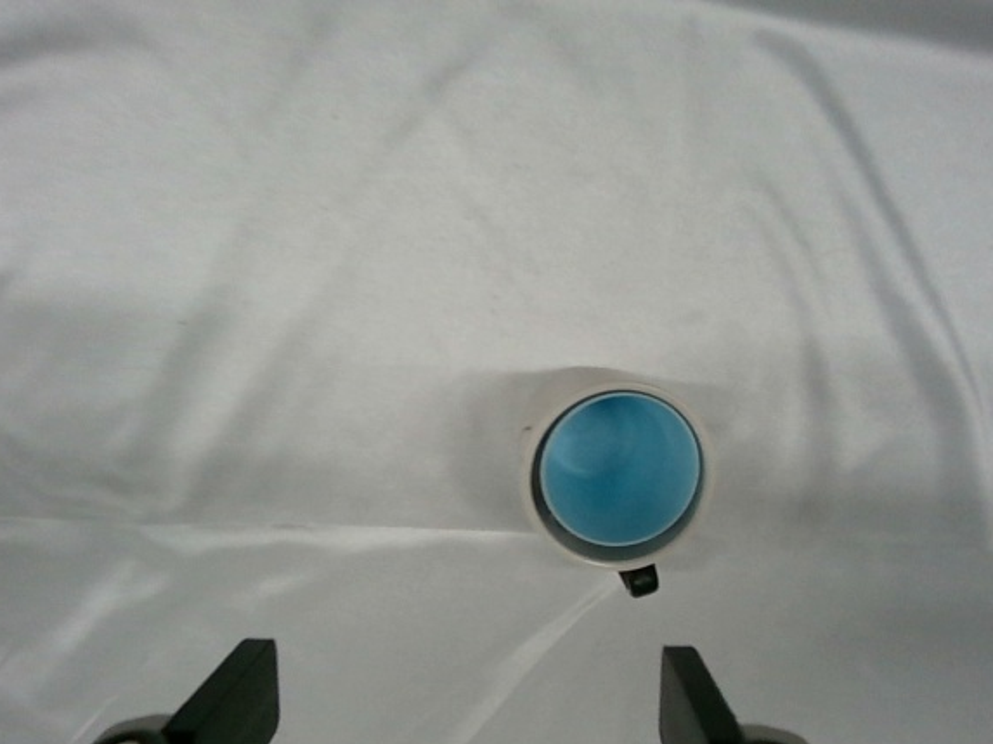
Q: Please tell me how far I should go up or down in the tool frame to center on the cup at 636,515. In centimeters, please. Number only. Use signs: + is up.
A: +0.2
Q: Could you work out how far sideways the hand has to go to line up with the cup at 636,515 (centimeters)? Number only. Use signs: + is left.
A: -7.1
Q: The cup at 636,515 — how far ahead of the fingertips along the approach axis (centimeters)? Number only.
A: 17.0
